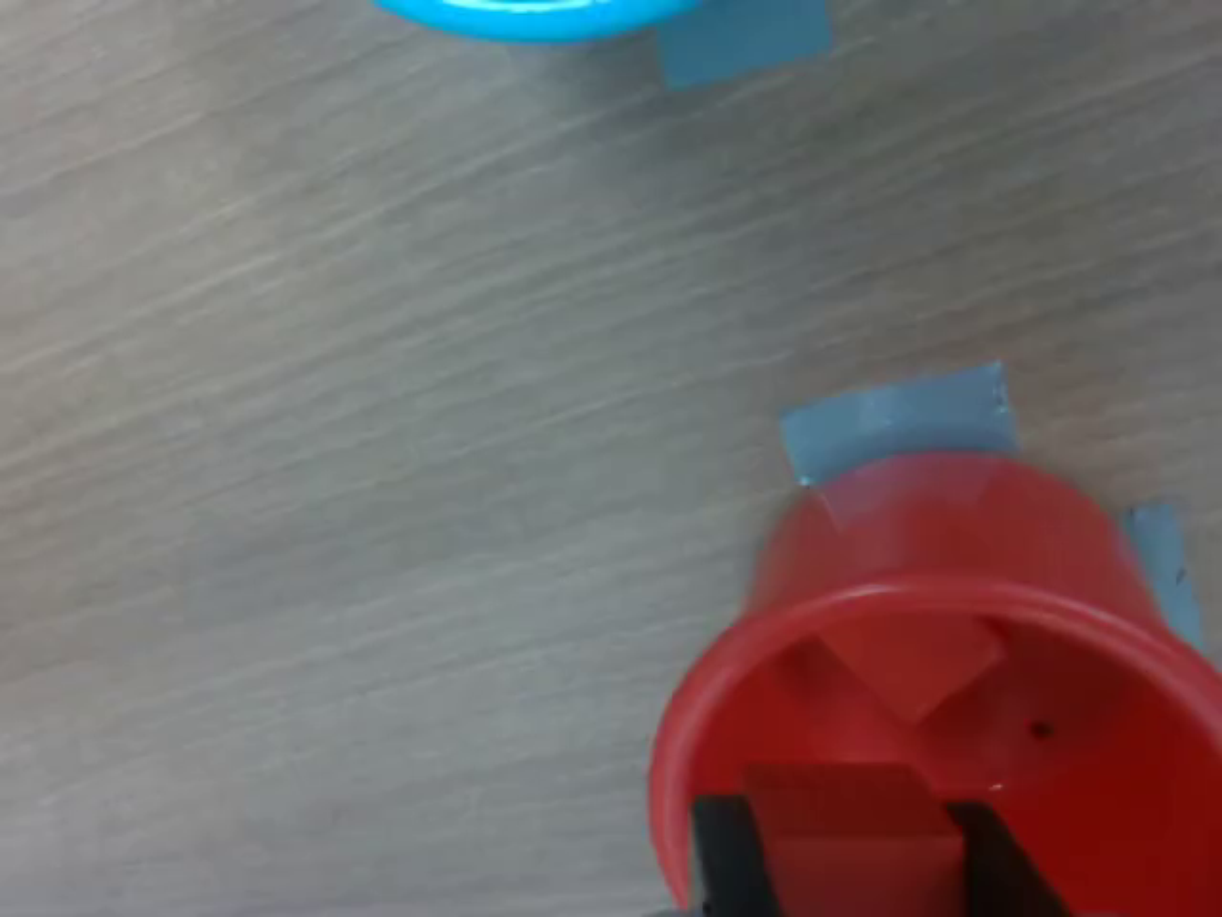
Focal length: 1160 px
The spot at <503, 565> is 0 mm above the tabletop.
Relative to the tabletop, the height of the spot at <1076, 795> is 16 mm.
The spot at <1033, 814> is 15 mm above the tabletop.
